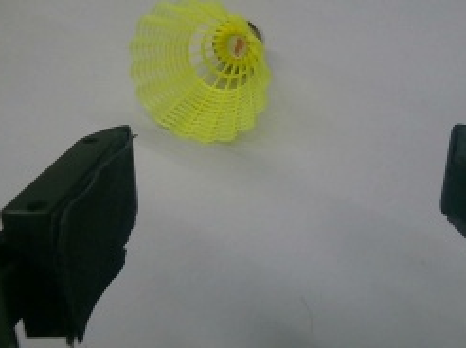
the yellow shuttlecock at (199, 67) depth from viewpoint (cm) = 21.8
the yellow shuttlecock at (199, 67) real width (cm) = 6.2
